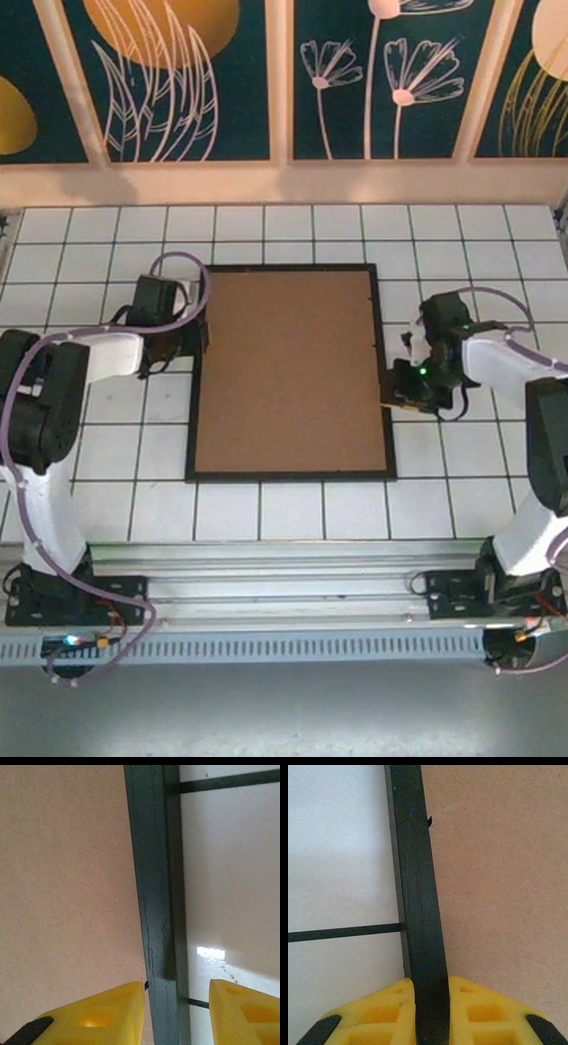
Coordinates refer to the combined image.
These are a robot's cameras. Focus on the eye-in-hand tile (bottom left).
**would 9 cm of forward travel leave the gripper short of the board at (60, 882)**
nope

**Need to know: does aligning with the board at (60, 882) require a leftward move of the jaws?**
yep

